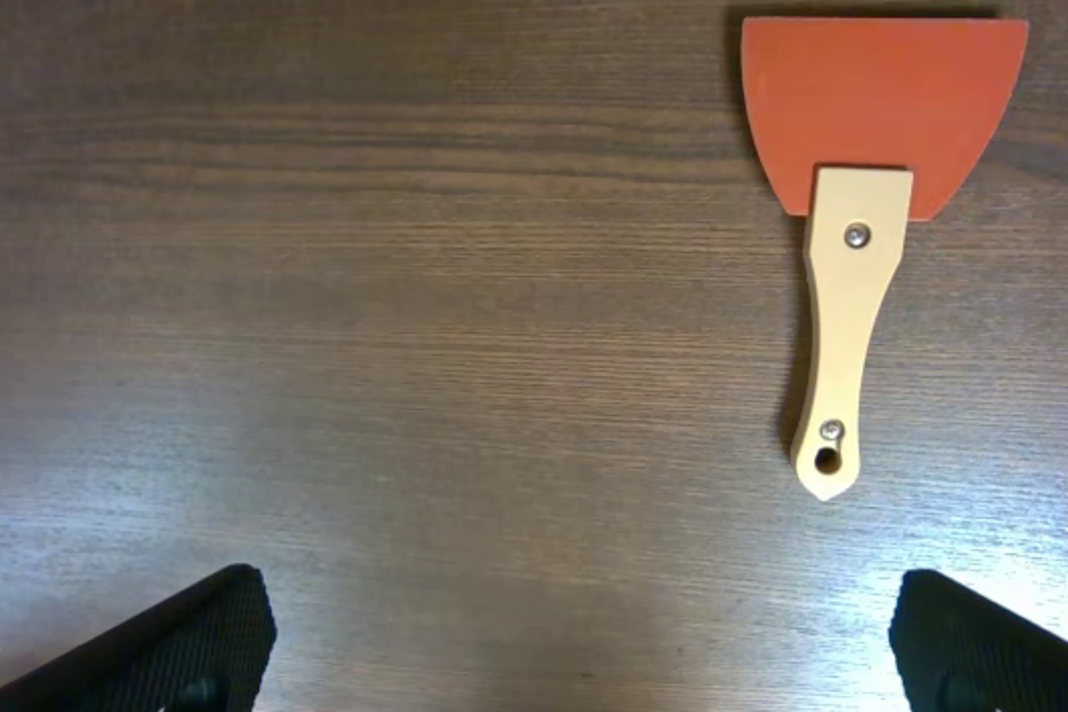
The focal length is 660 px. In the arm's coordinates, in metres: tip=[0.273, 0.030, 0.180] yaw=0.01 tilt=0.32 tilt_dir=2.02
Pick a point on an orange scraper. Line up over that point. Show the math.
Orange scraper: pixel (877, 93)
Where the gripper would land: (640, 379)
Gap right in the picture ≈ 0.086 m
Gap up in the picture ≈ 0.112 m
Picture right, in the arm's axes = (cos(yaw), sin(yaw)) = (cos(0.01), sin(0.01)) = (1.000, 0.010)
Picture up, in the arm's axes = (-sin(yaw), cos(yaw)) = (-0.010, 1.000)
Move = gap right * picture right + gap up * picture up = 0.086 * (1.000, 0.010) + 0.112 * (-0.010, 1.000) = (0.085, 0.113) m
New position = tip + move = (0.273, 0.030) + (0.085, 0.113) = (0.358, 0.143) m
Distance to move = sqrt(0.085^2 + 0.113^2) = 0.141 m
Lined up to begin with (within 0.02 m)? 0.141 >= 0.02, so no
